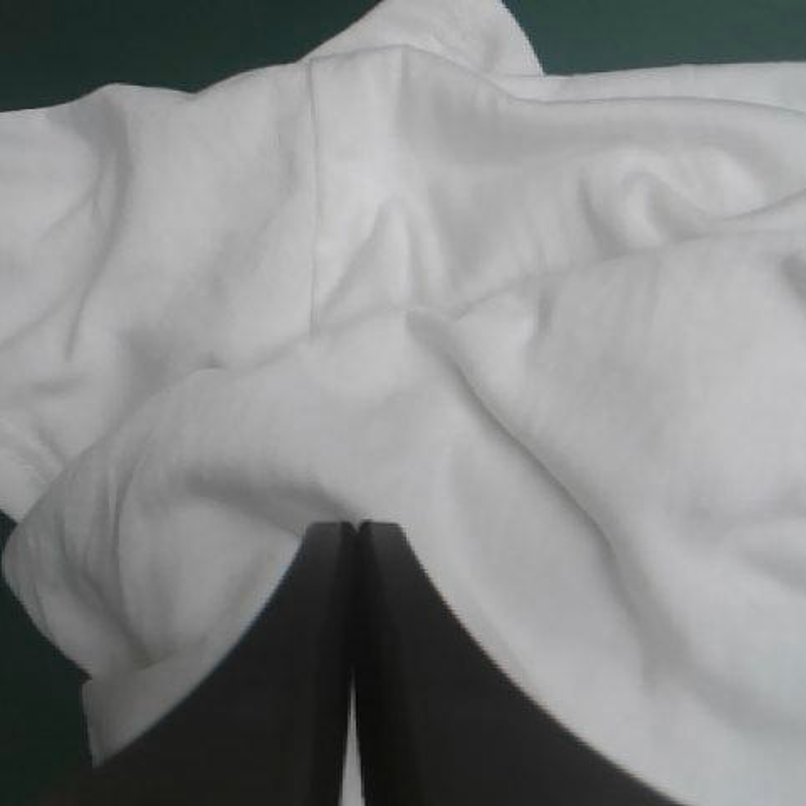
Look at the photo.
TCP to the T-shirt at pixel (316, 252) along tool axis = 88 mm.
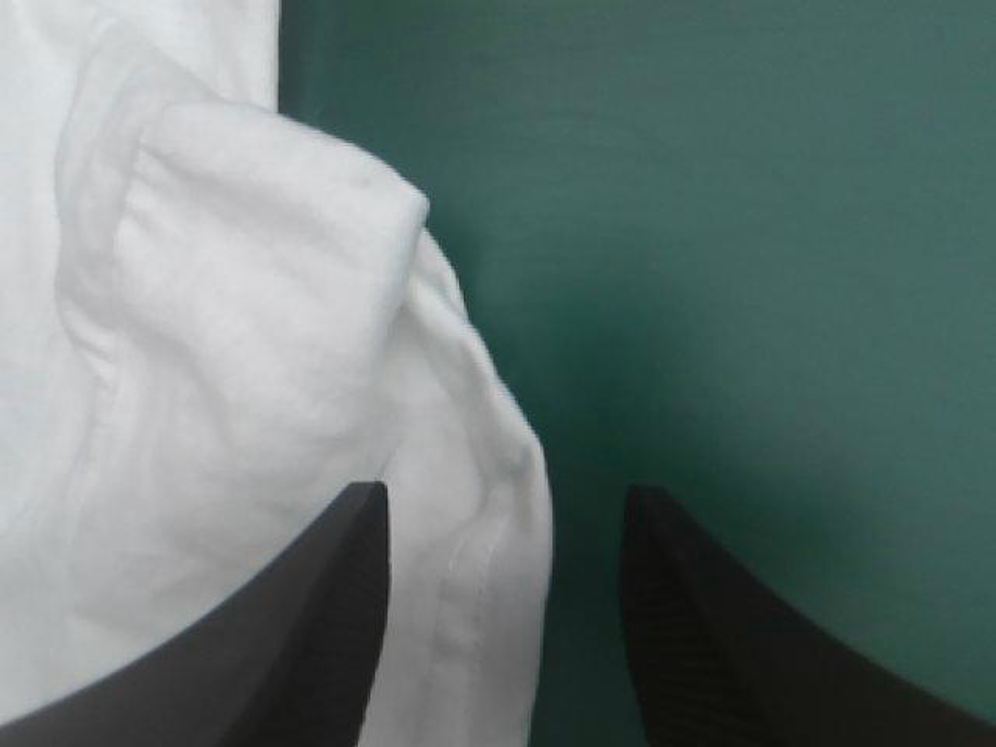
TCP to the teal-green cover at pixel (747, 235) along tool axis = 39 mm.
